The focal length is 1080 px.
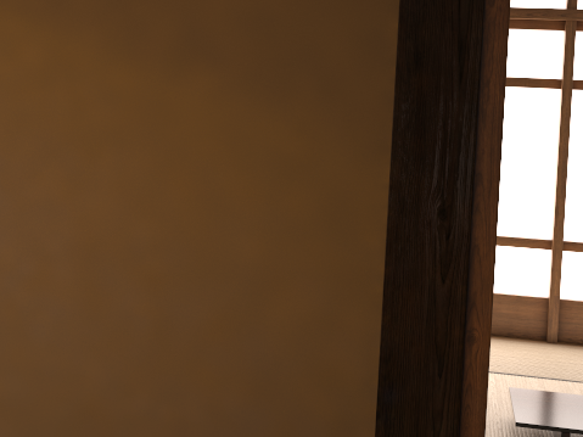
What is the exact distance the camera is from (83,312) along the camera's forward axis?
9.86 feet

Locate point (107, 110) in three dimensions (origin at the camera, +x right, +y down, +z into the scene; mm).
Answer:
(-507, -298, 2942)

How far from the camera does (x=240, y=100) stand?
2883 millimetres

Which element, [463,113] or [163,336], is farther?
[163,336]

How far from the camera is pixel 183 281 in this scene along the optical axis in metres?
2.96

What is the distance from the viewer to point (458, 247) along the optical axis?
2827 millimetres

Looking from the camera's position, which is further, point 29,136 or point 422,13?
point 29,136

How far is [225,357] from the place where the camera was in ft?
9.70

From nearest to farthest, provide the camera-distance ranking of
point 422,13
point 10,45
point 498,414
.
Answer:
point 422,13 < point 10,45 < point 498,414

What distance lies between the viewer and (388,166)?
2.84 meters

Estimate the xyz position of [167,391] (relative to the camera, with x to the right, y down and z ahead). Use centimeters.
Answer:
(-34, 47, 299)

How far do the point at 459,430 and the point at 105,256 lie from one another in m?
1.04

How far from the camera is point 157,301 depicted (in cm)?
297

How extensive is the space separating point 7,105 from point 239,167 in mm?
690

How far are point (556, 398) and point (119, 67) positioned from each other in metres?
3.03

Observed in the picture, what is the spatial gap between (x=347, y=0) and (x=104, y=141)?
2.52 feet

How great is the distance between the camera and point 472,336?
2.85 metres

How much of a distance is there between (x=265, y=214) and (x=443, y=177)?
1.56 ft

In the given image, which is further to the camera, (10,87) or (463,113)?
(10,87)

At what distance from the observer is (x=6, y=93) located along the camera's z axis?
298 centimetres

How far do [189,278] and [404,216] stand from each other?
604 mm

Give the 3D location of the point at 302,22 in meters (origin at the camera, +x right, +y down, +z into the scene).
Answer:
(0.03, -0.52, 2.84)

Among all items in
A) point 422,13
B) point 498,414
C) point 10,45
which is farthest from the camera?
point 498,414
